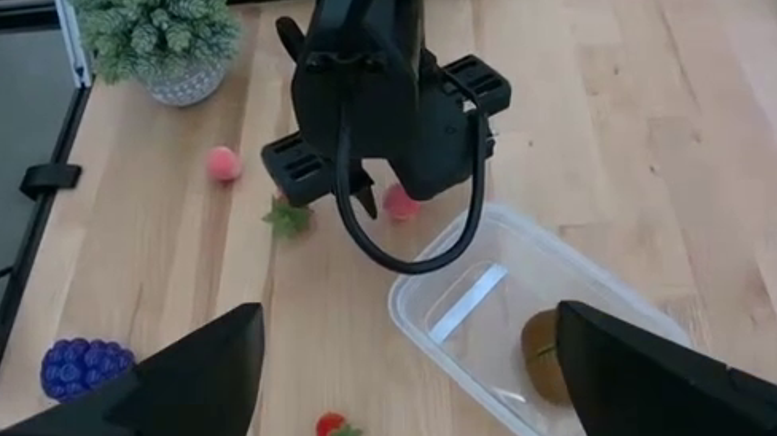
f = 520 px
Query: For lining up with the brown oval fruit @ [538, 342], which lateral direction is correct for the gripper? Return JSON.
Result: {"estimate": "right"}
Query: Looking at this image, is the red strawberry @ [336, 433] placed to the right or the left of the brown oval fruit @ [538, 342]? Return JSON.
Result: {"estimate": "left"}
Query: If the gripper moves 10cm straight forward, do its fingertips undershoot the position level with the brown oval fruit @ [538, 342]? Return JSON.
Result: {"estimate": true}
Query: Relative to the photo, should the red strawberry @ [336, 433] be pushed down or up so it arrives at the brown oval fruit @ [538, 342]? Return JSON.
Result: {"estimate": "up"}
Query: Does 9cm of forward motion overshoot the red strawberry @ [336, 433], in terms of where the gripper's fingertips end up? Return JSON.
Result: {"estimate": false}
